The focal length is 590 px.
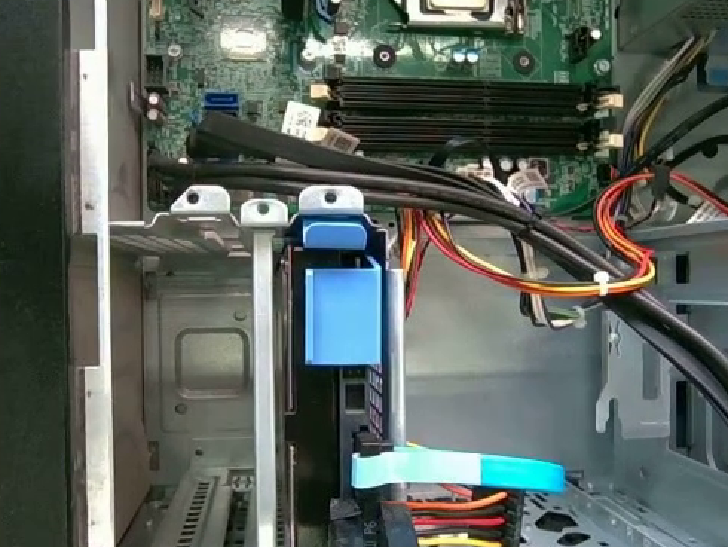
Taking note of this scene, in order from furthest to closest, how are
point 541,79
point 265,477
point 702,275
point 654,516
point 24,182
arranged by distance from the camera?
point 541,79 > point 654,516 > point 702,275 > point 265,477 > point 24,182

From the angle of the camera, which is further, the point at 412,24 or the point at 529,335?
the point at 529,335

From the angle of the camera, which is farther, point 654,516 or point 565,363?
point 565,363

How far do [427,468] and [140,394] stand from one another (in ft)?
0.591

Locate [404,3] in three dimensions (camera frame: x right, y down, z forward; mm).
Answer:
(21, -138, 305)

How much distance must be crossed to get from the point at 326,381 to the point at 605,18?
0.903ft

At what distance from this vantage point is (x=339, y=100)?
29.3 centimetres

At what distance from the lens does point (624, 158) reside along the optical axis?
0.316 metres

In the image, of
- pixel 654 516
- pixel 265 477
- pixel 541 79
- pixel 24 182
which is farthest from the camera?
pixel 541 79

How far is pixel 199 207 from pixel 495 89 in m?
0.208

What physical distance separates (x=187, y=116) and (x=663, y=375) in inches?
10.21

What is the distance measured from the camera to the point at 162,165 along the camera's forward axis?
0.856 ft

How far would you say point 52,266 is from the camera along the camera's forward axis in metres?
0.130

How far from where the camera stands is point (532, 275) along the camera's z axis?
10.36 inches

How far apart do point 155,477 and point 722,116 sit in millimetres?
369

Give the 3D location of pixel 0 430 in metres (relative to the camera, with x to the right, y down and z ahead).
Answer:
(-0.083, 0.036, 0.128)

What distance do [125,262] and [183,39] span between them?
116 millimetres

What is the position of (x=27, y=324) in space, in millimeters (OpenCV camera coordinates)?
(-77, 12, 129)

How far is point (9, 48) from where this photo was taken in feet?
0.426

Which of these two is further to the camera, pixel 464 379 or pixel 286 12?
pixel 464 379

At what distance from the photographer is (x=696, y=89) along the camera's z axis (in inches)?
13.40

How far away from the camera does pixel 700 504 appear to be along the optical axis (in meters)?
0.261

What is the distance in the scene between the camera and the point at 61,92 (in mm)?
132
